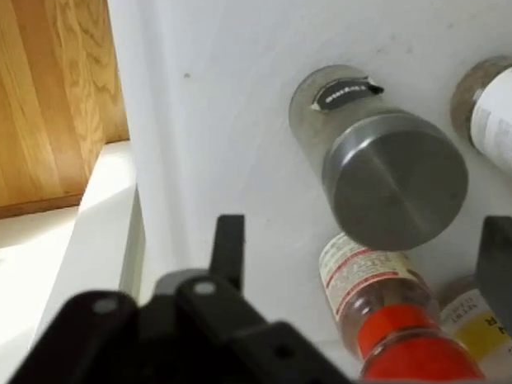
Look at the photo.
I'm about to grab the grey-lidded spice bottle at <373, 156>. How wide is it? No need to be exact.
It measures about 0.04 m.
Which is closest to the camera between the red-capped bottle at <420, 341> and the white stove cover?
The red-capped bottle is closer.
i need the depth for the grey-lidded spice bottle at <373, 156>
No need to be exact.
The camera is 0.19 m from the grey-lidded spice bottle at <373, 156>.
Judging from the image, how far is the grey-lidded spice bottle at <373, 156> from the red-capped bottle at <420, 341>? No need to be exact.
Approximately 0.08 m.
